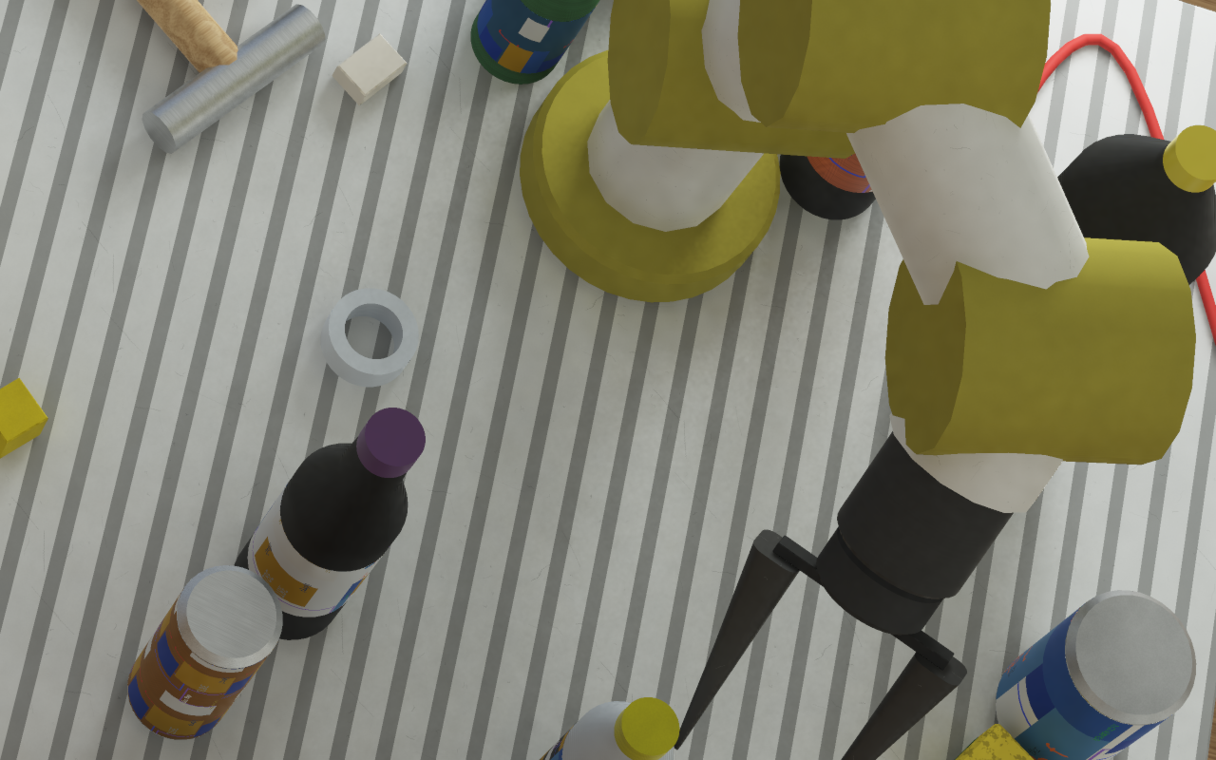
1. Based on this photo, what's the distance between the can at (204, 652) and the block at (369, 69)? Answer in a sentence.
The estimated distance from the block at (369, 69) to the can at (204, 652) is 0.41 meters.
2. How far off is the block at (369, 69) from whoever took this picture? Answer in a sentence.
The camera depth at the block at (369, 69) is 2.50 meters.
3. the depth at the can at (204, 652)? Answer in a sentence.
The depth of the can at (204, 652) is 2.23 meters.
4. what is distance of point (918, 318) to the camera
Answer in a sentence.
The estimated depth of point (918, 318) from the camera is 2.21 meters.
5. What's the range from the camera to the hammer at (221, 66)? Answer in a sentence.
Measured from the camera, the hammer at (221, 66) is 2.46 meters away.
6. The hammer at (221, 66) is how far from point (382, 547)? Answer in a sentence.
Measured point to point, point (382, 547) and the hammer at (221, 66) are 0.33 meters apart.
